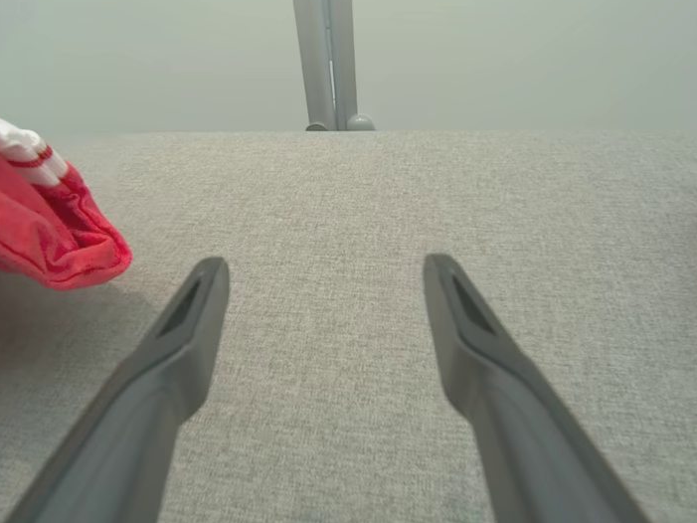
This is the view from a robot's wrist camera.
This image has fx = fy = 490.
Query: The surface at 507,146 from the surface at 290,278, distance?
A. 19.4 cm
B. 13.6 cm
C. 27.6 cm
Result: A
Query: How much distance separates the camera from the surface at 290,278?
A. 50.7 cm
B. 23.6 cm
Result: B
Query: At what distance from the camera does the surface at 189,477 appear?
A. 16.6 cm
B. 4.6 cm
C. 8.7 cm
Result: A
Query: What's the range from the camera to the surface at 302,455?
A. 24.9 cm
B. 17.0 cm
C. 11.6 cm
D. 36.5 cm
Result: B
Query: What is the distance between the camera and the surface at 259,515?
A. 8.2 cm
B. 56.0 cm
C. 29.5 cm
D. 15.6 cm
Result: D
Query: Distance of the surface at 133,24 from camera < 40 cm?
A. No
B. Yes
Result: A
